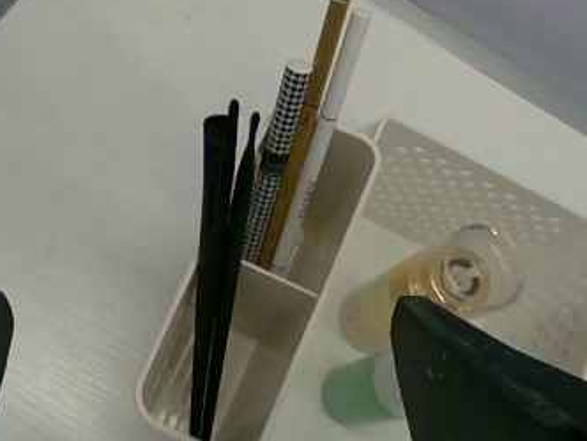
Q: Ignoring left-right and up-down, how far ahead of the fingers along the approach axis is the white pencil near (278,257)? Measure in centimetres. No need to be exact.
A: 9 cm
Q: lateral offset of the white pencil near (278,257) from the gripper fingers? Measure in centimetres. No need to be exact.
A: 3 cm right
